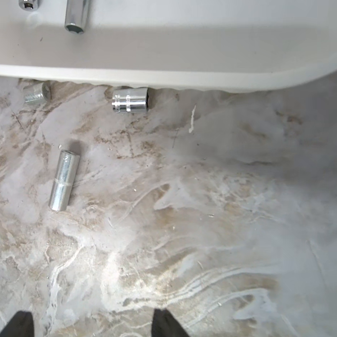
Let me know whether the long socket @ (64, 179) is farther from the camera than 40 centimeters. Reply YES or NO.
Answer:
NO
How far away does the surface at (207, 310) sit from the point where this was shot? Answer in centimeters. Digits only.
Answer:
20
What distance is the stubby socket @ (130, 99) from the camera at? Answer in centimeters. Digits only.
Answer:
18
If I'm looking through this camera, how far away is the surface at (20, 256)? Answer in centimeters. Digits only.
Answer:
21
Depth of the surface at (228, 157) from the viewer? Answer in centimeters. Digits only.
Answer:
19
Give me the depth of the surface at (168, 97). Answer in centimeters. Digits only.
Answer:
19
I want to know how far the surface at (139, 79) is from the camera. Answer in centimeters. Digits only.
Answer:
13
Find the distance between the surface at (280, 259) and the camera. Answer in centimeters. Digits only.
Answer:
19
